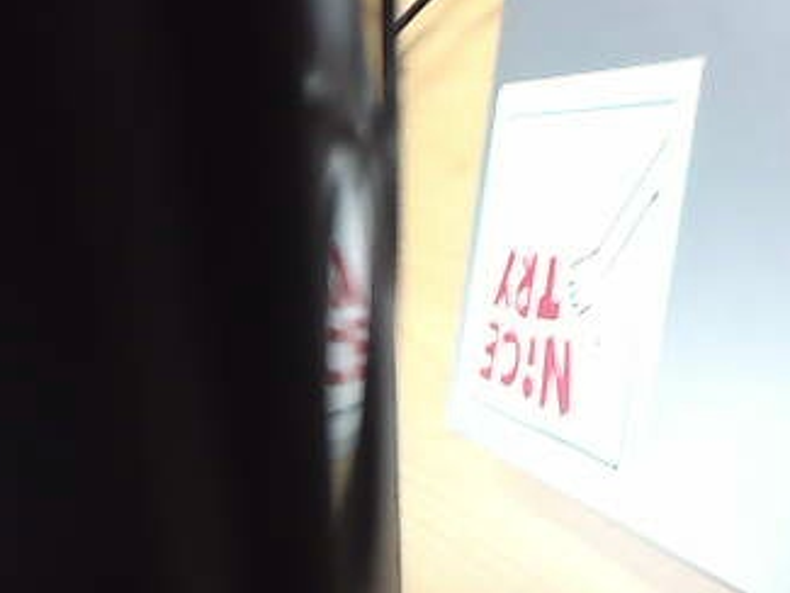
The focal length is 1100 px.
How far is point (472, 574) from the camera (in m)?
0.328
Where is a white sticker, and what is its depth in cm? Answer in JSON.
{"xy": [589, 149], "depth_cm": 25.2}
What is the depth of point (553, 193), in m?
0.265
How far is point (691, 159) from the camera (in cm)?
21.6
